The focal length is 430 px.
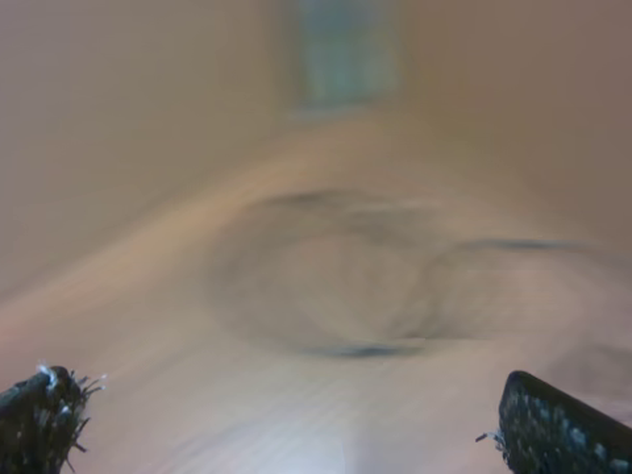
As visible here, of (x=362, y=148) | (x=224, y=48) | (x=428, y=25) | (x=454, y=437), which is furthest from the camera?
(x=362, y=148)

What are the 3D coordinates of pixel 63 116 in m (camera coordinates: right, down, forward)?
(-0.217, -0.104, 0.355)

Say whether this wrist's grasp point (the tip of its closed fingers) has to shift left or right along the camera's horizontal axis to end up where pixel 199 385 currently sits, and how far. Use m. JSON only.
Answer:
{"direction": "left", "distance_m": 0.093}

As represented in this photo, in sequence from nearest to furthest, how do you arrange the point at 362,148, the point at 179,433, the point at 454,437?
the point at 454,437
the point at 179,433
the point at 362,148

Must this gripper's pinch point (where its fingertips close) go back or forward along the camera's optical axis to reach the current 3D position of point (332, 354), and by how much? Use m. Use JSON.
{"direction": "forward", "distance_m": 0.254}

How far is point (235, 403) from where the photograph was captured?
0.337m

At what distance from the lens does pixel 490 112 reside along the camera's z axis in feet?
1.373

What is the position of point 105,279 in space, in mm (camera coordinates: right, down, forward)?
(-222, 45, 438)

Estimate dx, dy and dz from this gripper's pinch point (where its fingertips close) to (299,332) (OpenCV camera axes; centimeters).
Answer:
(-1.0, 4.7, 27.1)

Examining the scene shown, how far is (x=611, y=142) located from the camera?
0.330m

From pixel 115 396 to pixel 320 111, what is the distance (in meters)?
0.363

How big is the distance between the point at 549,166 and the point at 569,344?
161 mm

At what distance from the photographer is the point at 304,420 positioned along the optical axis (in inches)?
12.64

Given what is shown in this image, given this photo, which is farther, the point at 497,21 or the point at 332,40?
the point at 332,40

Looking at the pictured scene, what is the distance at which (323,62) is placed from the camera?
458 mm

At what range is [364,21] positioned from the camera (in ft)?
1.492

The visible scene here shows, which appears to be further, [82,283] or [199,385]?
[82,283]

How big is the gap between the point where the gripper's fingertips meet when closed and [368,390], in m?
0.251

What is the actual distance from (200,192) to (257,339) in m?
0.196

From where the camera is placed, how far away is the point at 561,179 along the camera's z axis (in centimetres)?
39.2

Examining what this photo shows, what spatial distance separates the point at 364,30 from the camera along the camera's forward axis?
0.461 metres

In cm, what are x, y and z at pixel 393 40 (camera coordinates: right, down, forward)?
(8.6, -22.2, 48.4)

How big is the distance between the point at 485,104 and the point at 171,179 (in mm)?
326

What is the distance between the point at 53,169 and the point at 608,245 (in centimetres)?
49.1

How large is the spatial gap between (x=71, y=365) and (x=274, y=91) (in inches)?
13.19

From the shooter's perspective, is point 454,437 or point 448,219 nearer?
point 454,437

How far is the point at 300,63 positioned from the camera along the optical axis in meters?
0.444
